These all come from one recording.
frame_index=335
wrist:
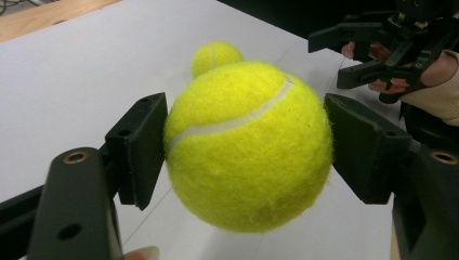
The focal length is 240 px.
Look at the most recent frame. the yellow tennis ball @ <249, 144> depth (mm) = 74
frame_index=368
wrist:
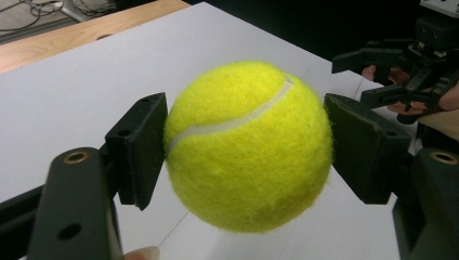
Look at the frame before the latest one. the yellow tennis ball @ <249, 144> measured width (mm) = 65
